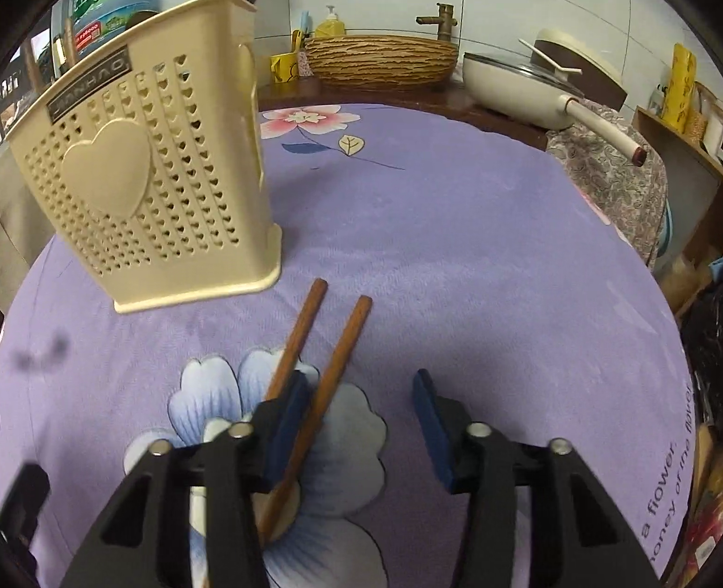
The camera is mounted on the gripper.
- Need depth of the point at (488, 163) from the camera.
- About 26 cm from the camera.
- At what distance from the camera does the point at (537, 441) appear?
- Around 10 cm.
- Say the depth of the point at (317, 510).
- 9 cm or so.
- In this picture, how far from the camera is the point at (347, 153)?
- Somewhere near 27 cm.
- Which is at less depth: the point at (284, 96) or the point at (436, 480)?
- The point at (436, 480), by the look of it.
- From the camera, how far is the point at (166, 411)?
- Its depth is about 11 cm.
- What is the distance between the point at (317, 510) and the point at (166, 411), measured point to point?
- About 9 cm.
